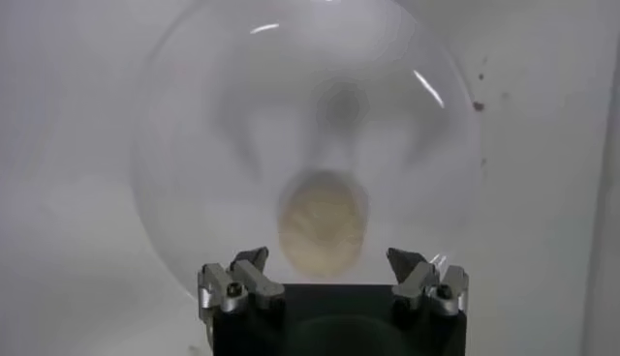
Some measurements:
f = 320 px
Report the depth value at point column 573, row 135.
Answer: 0.325 meters
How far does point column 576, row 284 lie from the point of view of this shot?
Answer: 0.338 meters
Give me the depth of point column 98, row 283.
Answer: 0.287 meters
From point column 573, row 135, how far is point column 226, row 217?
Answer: 0.360 meters
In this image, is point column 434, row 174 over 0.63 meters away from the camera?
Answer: no
